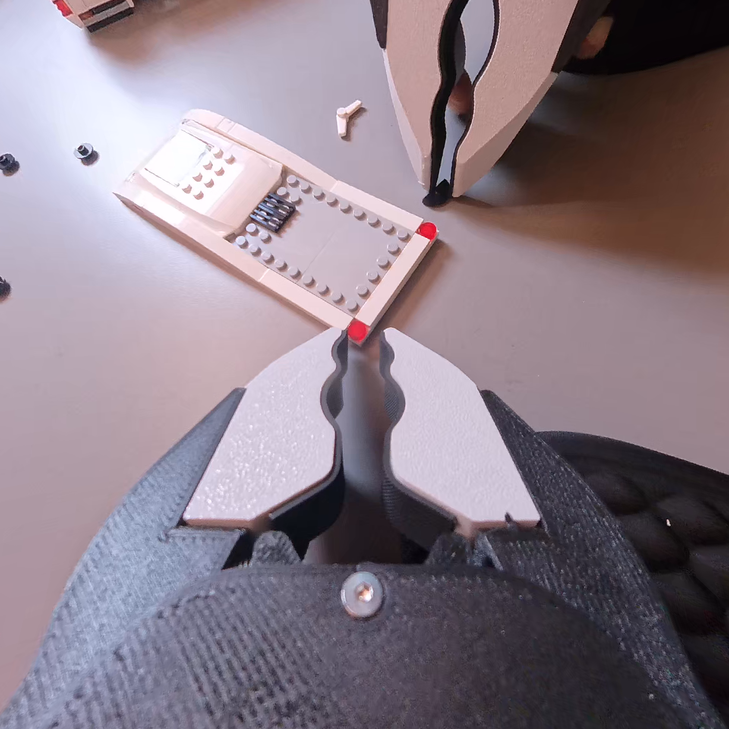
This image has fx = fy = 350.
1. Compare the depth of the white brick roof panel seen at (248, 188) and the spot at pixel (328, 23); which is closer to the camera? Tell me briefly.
Going with the white brick roof panel seen at (248, 188).
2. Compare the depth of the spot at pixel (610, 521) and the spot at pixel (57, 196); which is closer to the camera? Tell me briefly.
Going with the spot at pixel (610, 521).
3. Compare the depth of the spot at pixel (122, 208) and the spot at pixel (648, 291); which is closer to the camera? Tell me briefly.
Going with the spot at pixel (648, 291).
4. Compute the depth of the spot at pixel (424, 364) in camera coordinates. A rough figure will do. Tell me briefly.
I'd estimate 11 cm.
